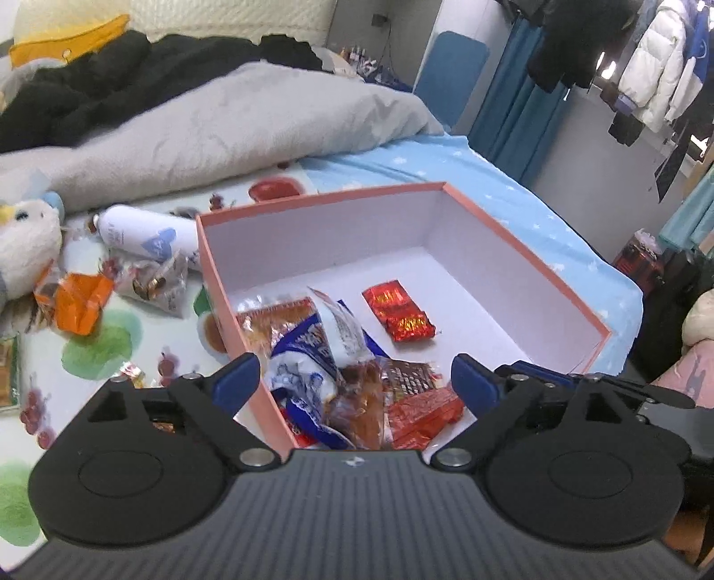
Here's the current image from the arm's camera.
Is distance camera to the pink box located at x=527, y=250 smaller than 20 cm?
no
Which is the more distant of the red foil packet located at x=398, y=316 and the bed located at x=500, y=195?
the bed
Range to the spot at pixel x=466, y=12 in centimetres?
141 cm
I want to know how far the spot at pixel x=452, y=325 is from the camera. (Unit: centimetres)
42 cm
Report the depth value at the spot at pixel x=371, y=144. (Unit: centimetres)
73 cm
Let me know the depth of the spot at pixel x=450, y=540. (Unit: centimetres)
4 cm
